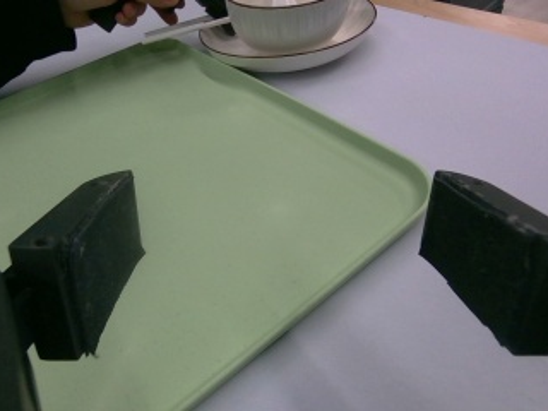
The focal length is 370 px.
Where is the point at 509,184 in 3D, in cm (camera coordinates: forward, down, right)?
(23.6, -1.3, 14.7)

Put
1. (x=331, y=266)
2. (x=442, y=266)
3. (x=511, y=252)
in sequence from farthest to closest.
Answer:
1. (x=331, y=266)
2. (x=442, y=266)
3. (x=511, y=252)

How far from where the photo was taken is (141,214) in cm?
24.7

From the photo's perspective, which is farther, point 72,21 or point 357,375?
point 72,21

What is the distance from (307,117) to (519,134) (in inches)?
5.97

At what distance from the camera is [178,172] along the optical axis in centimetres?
27.5

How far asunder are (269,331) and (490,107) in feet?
0.82

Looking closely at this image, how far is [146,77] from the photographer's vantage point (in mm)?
387

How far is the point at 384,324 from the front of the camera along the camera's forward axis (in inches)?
7.11

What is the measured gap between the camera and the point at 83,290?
0.234 ft

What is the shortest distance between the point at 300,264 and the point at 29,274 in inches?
6.04

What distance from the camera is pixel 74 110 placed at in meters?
0.36

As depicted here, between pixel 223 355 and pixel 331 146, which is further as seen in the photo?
pixel 331 146

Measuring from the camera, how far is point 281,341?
0.18 meters

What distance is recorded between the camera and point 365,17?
376 mm

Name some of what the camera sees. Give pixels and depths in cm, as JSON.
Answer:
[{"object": "bowl", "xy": [290, 19], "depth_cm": 31.6}]

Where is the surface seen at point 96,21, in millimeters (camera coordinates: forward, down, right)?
(370, -188, -180)

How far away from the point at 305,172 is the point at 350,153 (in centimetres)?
3.6
